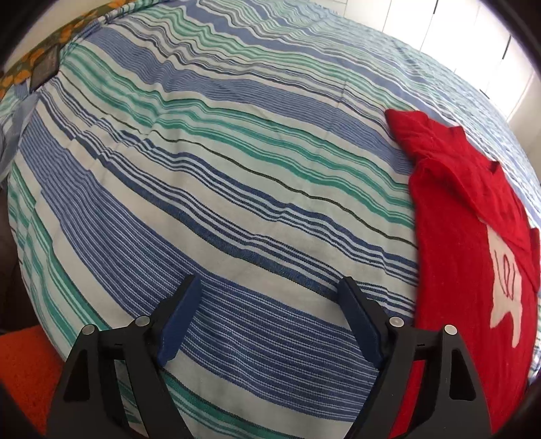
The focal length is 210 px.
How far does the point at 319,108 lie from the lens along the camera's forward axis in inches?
7.32

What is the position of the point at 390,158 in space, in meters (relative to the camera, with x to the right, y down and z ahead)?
(0.112, -0.059, 0.162)

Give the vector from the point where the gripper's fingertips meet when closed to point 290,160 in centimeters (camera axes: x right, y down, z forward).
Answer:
(1.7, -8.0, 1.7)

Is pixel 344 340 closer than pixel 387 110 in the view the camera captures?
Yes

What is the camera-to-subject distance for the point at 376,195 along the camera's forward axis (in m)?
0.139

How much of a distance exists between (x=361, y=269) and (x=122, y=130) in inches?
9.45

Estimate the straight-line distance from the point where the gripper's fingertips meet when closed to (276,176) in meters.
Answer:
0.067

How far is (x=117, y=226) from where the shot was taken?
4.31 inches

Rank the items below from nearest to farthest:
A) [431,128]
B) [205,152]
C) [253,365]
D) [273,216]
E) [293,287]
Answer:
[253,365]
[293,287]
[273,216]
[205,152]
[431,128]

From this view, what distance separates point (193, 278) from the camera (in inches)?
3.72

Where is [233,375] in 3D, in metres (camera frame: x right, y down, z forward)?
(-0.016, 0.070, 0.076)

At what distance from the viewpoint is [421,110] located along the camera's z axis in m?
0.232

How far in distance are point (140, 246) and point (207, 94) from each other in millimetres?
175

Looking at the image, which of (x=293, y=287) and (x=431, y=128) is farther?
(x=431, y=128)

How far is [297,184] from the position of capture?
0.137 metres

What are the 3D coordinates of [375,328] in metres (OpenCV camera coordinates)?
(0.042, 0.042, 0.066)

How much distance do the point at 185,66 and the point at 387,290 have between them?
345 mm

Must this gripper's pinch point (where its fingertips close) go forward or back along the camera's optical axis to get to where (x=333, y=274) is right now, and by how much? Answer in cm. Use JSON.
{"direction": "back", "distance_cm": 2.3}

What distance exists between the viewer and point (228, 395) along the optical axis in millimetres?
69

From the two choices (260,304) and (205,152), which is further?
(205,152)

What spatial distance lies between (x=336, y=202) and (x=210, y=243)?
8.4 centimetres

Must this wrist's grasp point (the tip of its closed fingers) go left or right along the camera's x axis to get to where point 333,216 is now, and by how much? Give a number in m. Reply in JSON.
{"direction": "right", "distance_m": 0.041}

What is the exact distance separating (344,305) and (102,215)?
0.162 m

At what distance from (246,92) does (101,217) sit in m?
0.184

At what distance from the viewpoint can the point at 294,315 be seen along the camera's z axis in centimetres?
9.5

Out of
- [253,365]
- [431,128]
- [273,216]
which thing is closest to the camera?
[253,365]

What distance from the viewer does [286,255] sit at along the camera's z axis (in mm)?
112
